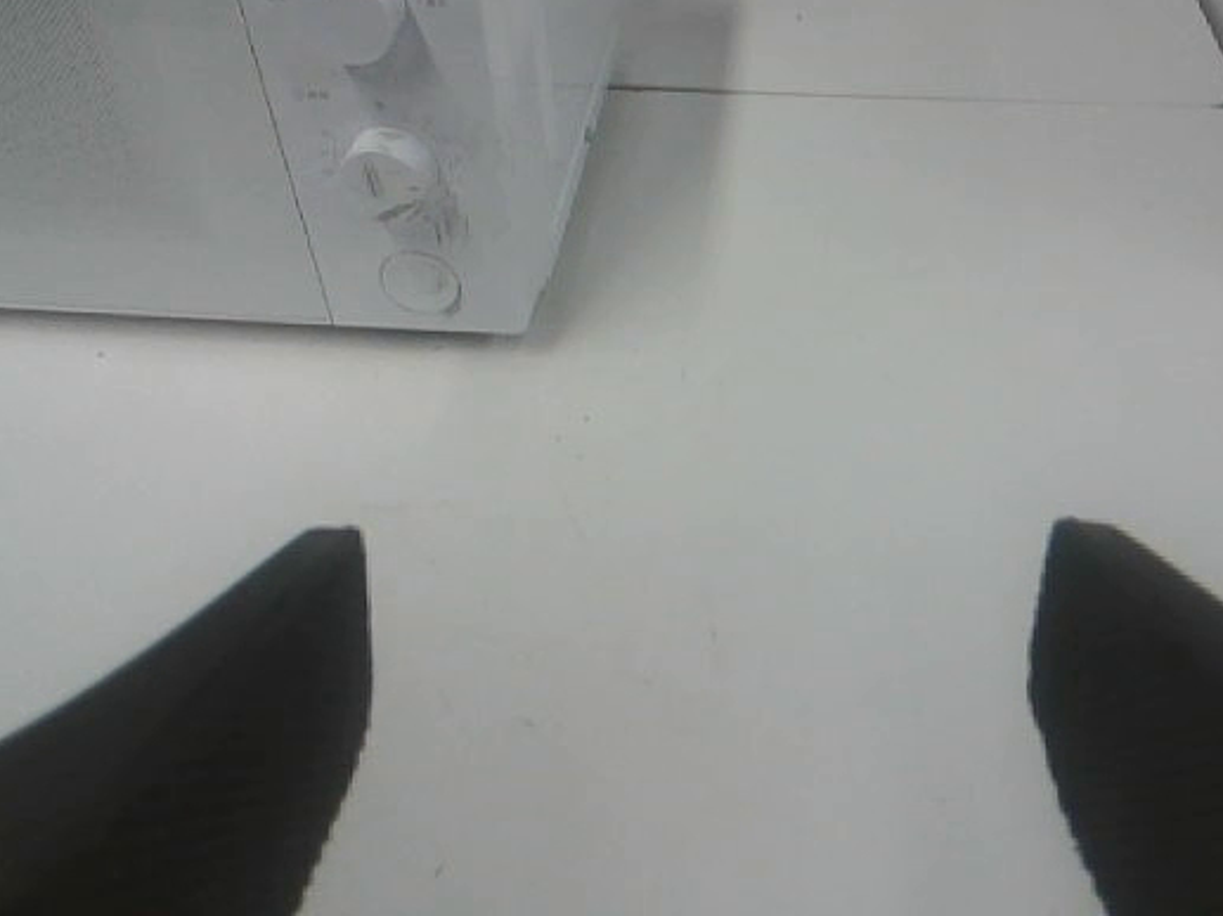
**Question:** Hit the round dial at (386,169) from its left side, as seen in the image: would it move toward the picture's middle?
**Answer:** yes

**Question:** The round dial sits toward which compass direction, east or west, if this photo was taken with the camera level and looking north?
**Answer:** west

